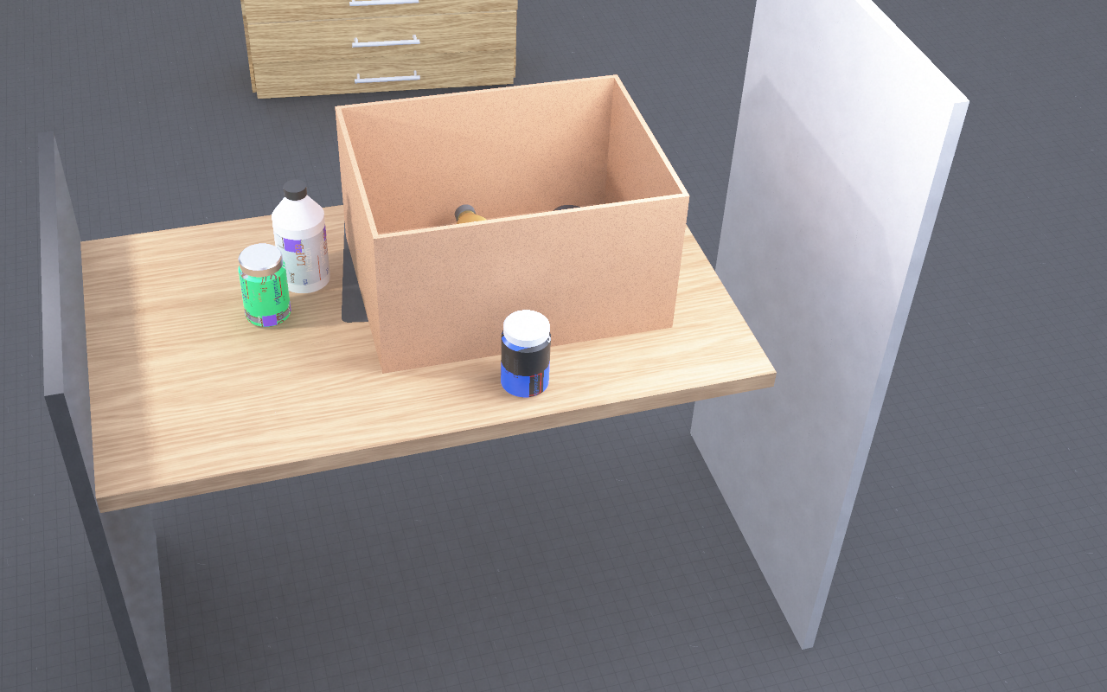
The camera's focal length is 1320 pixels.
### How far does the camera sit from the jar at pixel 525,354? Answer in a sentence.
The range from the camera to the jar at pixel 525,354 is 1.64 m.

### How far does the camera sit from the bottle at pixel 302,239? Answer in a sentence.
The range from the camera to the bottle at pixel 302,239 is 1.77 m.

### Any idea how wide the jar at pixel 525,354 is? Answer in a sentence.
The jar at pixel 525,354 is roughly 0.06 m across.

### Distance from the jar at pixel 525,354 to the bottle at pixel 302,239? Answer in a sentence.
The vector from the bottle at pixel 302,239 to the jar at pixel 525,354 has a length of 0.36 m.

